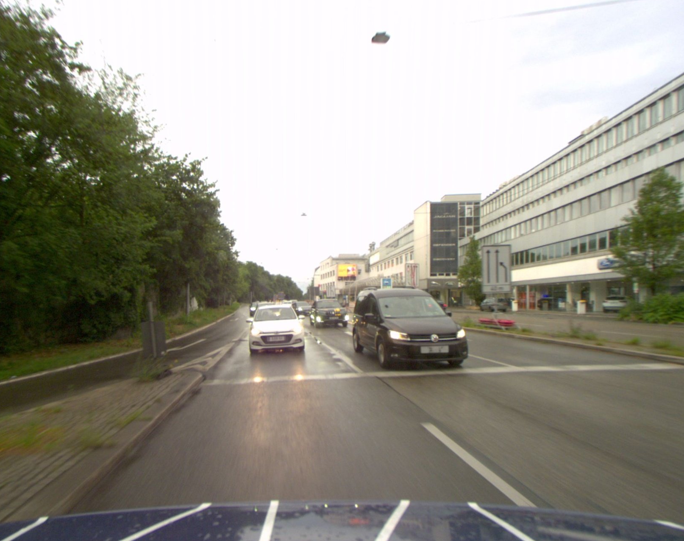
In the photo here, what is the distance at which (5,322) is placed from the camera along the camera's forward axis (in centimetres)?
1074

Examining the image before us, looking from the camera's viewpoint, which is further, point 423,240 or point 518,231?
point 423,240

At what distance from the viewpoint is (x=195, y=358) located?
12.0m

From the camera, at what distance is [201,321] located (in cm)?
2891

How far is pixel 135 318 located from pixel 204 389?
1170cm

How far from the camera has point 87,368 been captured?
11008 millimetres

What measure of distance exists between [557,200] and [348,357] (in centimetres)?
4105

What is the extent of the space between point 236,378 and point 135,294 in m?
11.2

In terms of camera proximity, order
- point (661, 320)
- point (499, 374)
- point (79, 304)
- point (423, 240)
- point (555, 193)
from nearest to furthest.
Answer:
point (499, 374) → point (79, 304) → point (661, 320) → point (555, 193) → point (423, 240)

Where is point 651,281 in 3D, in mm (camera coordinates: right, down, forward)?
(18953, 900, 28187)

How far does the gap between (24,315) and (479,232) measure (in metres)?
62.2

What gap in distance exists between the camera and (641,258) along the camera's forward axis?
28891 millimetres

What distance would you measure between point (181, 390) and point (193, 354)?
273 inches

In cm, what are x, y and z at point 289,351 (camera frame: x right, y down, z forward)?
(-179, 263, 1225)

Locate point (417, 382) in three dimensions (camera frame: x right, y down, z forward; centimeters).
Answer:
(140, 218, 770)

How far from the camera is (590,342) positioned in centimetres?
1258

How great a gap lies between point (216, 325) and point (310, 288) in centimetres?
3418

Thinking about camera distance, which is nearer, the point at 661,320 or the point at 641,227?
the point at 661,320

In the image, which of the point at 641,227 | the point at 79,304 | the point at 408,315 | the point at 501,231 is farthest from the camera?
the point at 501,231

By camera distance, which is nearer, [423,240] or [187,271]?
[187,271]

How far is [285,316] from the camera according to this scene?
13.1m

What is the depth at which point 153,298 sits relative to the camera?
2548cm

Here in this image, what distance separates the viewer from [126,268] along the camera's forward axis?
15.3 m
